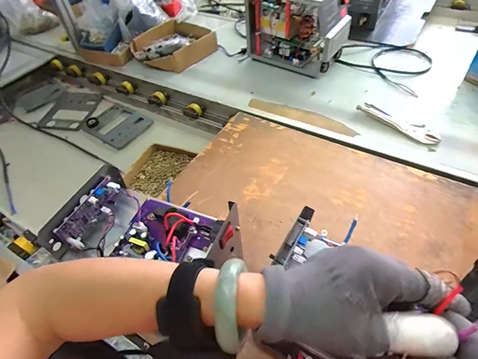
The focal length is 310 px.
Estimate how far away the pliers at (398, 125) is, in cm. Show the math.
Edge pixels: (359, 104), (438, 144)
Physical span across the line of sight ≈ 23.0 cm
Span in pixels = √((438 − 359)² + (144 − 104)²) = 89 px
Depth = focal length × physical span ÷ span in pixels = 310 × 23.0 ÷ 89 = 80.1 cm
